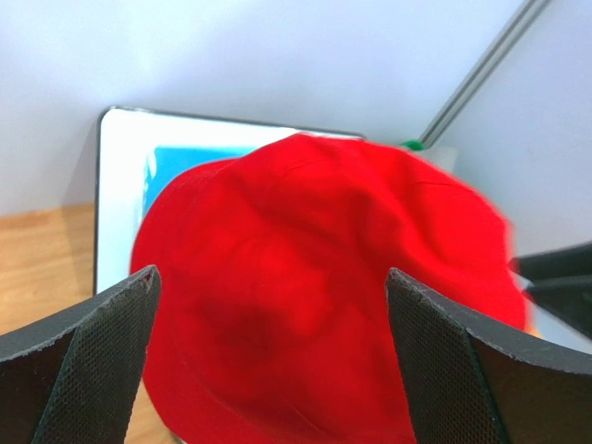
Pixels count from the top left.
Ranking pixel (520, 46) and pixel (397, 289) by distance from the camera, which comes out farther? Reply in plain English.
Pixel (520, 46) is the more distant one.
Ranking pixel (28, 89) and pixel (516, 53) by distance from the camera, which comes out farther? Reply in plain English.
Pixel (516, 53) is the more distant one.
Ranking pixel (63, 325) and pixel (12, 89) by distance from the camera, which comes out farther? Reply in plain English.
Pixel (12, 89) is the more distant one.
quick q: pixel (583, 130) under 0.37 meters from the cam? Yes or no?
no
